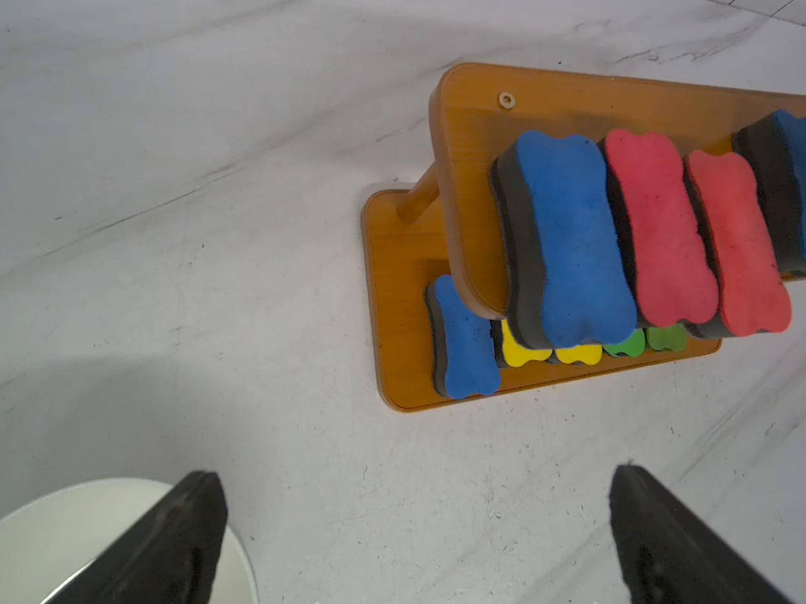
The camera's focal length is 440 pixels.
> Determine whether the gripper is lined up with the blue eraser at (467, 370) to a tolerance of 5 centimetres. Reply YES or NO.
NO
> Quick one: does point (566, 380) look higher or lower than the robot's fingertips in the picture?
higher
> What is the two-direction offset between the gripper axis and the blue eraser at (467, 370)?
right by 3.8 centimetres, then down by 9.6 centimetres
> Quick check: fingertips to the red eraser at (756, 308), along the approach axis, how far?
7.5 centimetres
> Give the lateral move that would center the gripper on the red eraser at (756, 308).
right by 13.3 centimetres
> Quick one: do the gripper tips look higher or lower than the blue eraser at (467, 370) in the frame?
lower
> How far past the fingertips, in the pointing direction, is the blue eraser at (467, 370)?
13.8 centimetres
